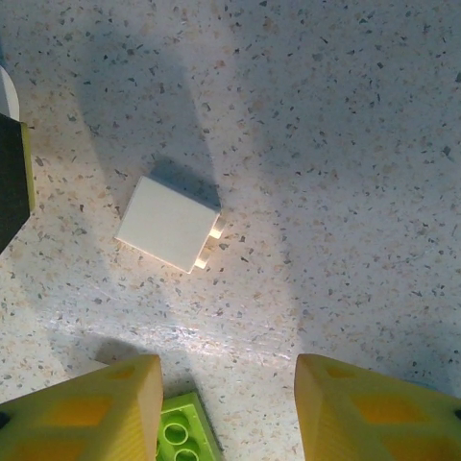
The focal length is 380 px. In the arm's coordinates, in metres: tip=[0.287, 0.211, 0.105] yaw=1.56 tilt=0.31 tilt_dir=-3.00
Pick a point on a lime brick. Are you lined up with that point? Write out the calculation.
Lime brick: pixel (185, 440)
Going straight down, the gripper lands at: (235, 275)
Gap right in the picture ≈ -0.027 m
Gap up in the picture ≈ -0.086 m
Picture right, in the arm's axes = (cos(yaw), sin(yaw)) = (cos(1.56), sin(1.56)) = (0.011, 1.000)
Picture up, in the arm's axes = (-sin(yaw), cos(yaw)) = (-1.000, 0.011)
Move = gap right * picture right + gap up * picture up = -0.027 * (0.011, 1.000) + (-0.086) * (-1.000, 0.011) = (0.086, -0.028) m
Goal = tip + move = (0.287, 0.211) + (0.086, -0.028) = (0.373, 0.183) m
Distance to move = sqrt(0.086^2 + (-0.028)^2) = 0.090 m
Lined up (within 0.02 m)? 0.090 >= 0.02, so no
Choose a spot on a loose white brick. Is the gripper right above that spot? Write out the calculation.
Loose white brick: pixel (168, 223)
Going straight down, the gripper lands at: (235, 275)
Gap right in the picture ≈ -0.029 m
Gap up in the picture ≈ 0.029 m
Picture right, in the arm's axes = (cos(yaw), sin(yaw)) = (cos(1.56), sin(1.56)) = (0.011, 1.000)
Picture up, in the arm's axes = (-sin(yaw), cos(yaw)) = (-1.000, 0.011)
Move = gap right * picture right + gap up * picture up = -0.029 * (0.011, 1.000) + 0.029 * (-1.000, 0.011) = (-0.029, -0.029) m
Goal = tip + move = (0.287, 0.211) + (-0.029, -0.029) = (0.258, 0.182) m
Distance to move = sqrt((-0.029)^2 + (-0.029)^2) = 0.041 m
Lined up (within 0.02 m)? 0.041 >= 0.02, so no
